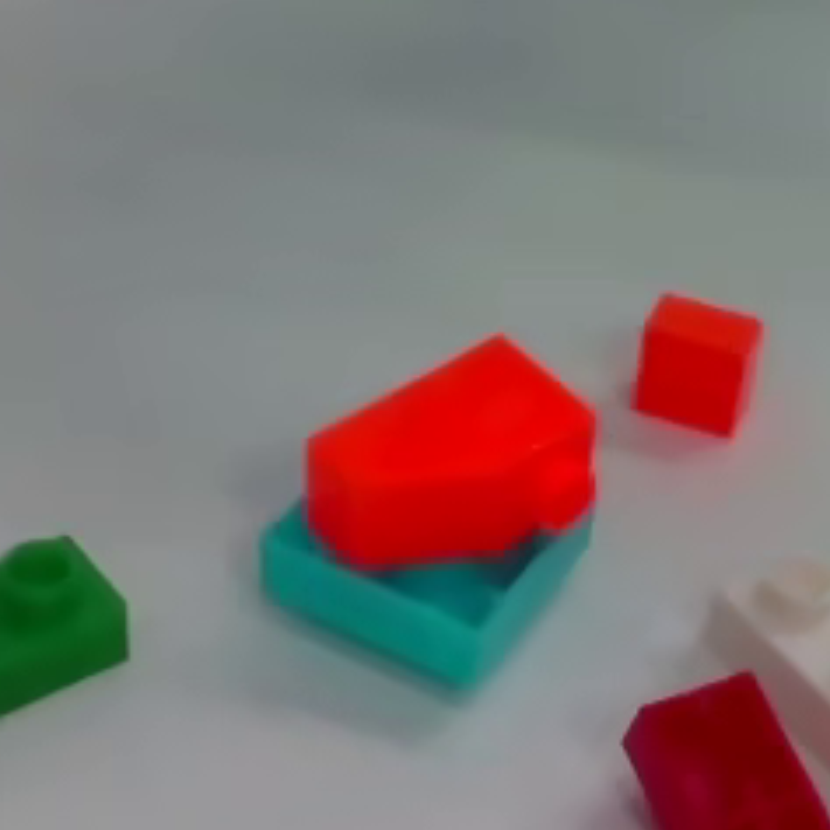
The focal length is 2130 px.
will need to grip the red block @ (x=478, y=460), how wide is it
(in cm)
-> 2.4 cm
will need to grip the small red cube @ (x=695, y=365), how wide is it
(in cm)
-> 1.6 cm
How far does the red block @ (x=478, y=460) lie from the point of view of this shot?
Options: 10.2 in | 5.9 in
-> 10.2 in
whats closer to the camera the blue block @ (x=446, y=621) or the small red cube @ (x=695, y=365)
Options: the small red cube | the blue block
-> the blue block
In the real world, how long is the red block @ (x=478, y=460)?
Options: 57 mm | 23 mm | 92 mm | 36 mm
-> 36 mm
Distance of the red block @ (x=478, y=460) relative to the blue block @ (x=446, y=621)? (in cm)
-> 2.0 cm
